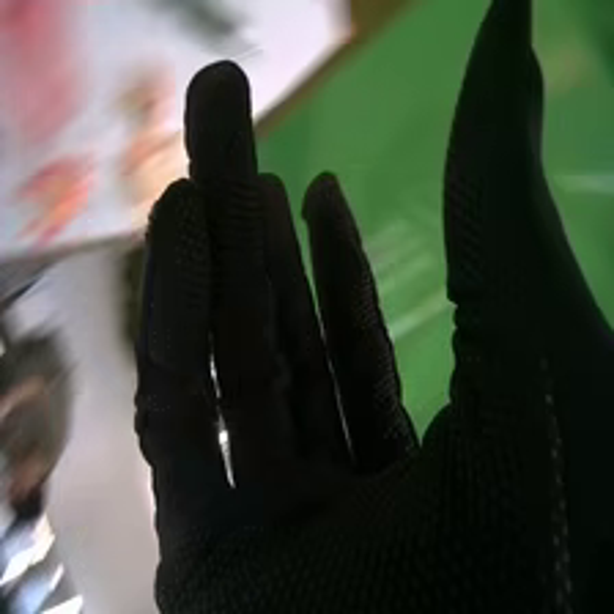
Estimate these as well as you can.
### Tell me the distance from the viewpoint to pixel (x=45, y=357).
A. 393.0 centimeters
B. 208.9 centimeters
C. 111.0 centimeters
B. 208.9 centimeters

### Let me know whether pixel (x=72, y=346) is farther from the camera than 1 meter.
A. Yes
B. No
A. Yes

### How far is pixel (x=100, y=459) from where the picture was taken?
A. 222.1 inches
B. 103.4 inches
B. 103.4 inches

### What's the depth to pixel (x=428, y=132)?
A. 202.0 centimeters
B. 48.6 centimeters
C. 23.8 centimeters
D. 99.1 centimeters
B. 48.6 centimeters

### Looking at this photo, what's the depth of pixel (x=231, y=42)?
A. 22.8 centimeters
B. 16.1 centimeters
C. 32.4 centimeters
A. 22.8 centimeters

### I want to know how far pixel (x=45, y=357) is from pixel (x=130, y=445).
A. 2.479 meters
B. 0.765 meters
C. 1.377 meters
B. 0.765 meters

